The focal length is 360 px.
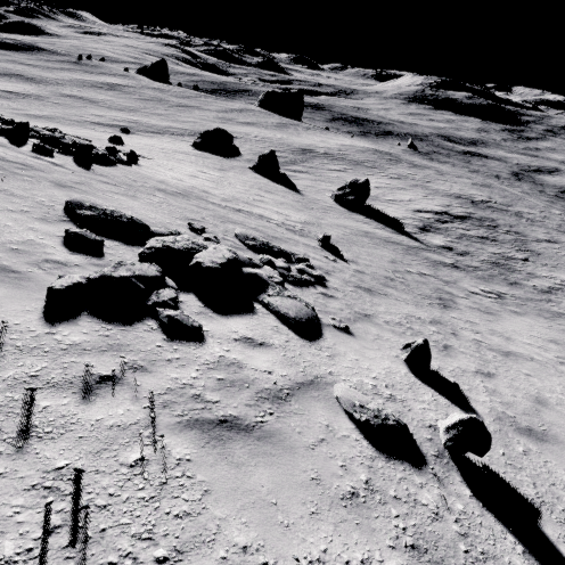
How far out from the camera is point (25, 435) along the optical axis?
10.4 feet

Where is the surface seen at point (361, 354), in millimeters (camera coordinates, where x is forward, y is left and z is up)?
(7144, -1535, -1391)

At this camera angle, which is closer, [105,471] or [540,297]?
[105,471]

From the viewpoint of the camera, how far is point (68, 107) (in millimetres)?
48981

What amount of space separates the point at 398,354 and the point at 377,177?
3528cm

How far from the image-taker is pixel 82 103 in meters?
54.1

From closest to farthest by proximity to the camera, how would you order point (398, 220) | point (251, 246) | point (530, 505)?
1. point (530, 505)
2. point (251, 246)
3. point (398, 220)

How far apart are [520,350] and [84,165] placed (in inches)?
632

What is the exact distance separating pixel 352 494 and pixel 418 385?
3412 mm

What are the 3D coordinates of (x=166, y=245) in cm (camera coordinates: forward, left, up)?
(745, 238, 77)

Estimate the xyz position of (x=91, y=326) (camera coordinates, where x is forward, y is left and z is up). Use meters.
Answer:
(4.79, 2.51, -0.57)

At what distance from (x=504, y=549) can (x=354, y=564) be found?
2.00m

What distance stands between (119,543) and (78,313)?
312 cm

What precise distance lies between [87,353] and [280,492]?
2.68 metres

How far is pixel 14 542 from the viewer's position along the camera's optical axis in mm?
2459

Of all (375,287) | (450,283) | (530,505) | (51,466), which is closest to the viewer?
(51,466)

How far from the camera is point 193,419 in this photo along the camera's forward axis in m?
3.97

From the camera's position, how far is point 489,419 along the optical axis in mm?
6588

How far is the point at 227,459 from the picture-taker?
365 centimetres

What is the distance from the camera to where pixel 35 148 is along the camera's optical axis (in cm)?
1306

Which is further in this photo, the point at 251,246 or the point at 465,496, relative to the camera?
the point at 251,246

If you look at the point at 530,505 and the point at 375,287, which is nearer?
the point at 530,505

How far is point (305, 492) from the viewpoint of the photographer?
3.67 m
